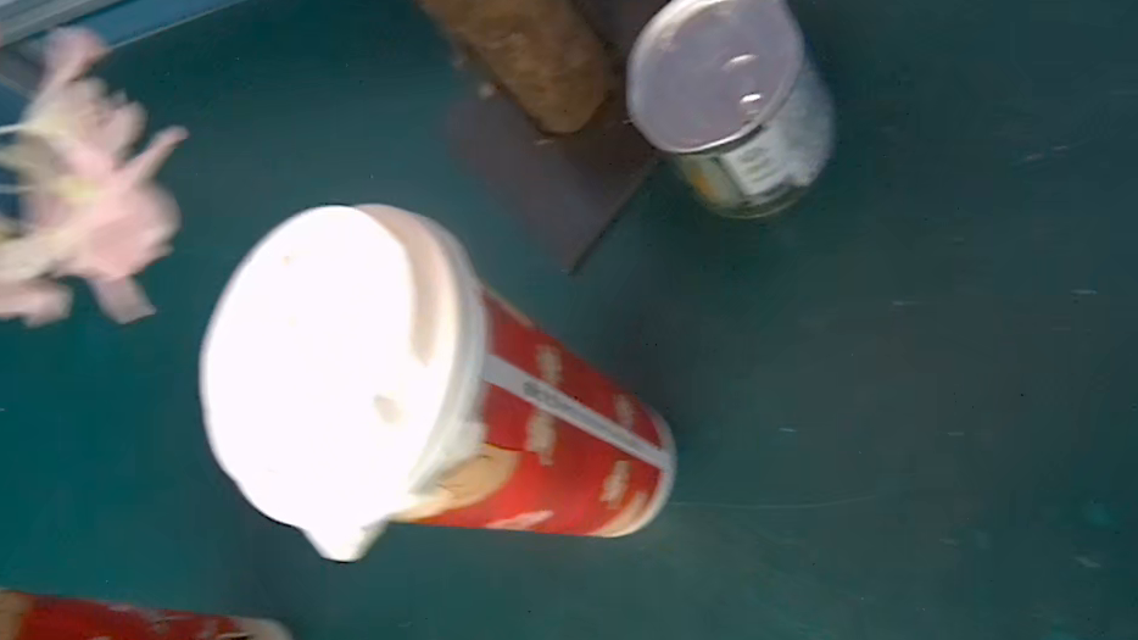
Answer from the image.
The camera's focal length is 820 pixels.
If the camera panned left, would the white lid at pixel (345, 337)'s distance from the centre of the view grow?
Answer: No.
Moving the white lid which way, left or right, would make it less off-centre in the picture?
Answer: Right.
